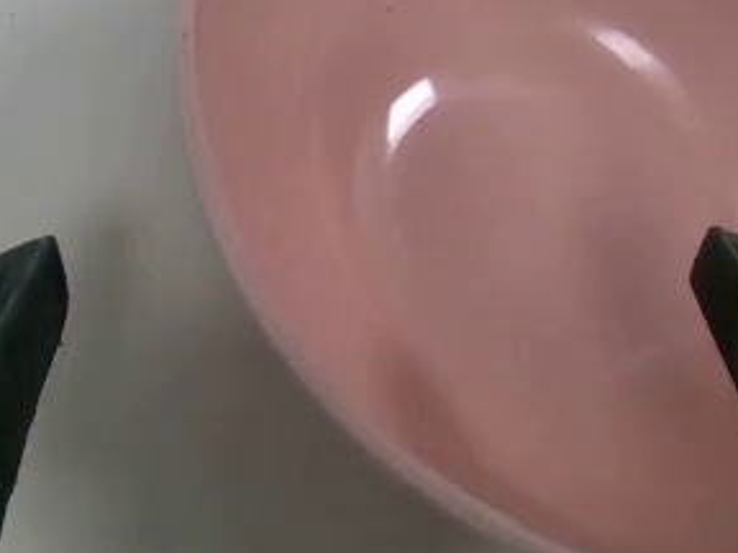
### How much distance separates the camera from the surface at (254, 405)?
around 17.7 cm

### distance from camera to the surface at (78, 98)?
around 19.1 cm

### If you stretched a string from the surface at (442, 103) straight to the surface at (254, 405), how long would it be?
around 7.8 cm

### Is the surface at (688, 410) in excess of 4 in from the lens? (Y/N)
Y

